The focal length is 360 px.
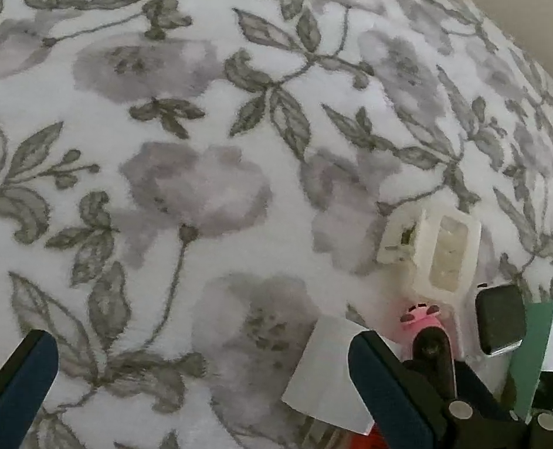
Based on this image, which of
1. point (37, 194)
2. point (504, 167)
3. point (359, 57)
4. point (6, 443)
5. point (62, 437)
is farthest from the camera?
point (504, 167)

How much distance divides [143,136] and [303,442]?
0.165 meters

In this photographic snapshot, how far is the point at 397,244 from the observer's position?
18.2 cm

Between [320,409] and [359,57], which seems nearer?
[320,409]

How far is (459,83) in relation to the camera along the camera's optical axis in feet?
0.789

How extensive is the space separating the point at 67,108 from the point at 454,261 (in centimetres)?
20.8

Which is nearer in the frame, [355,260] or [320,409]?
[320,409]

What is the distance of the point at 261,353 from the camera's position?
153mm

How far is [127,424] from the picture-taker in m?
0.128

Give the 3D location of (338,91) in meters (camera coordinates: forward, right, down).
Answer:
(0.198, 0.038, -0.076)

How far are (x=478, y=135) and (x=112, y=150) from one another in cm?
24.2

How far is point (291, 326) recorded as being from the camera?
160mm

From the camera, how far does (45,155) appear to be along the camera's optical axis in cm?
14.2

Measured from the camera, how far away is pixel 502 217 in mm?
221

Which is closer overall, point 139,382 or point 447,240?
point 139,382

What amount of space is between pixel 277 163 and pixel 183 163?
46 millimetres

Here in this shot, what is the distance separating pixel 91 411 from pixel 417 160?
217mm

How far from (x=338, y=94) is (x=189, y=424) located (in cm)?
18.7

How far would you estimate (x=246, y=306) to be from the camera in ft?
0.511

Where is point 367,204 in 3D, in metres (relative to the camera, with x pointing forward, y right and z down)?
(0.186, 0.048, -0.010)

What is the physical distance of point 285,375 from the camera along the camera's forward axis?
154 mm

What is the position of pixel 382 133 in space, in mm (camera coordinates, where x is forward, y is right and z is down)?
(201, 63, -52)

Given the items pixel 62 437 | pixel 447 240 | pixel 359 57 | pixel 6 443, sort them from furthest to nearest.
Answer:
pixel 359 57
pixel 447 240
pixel 62 437
pixel 6 443
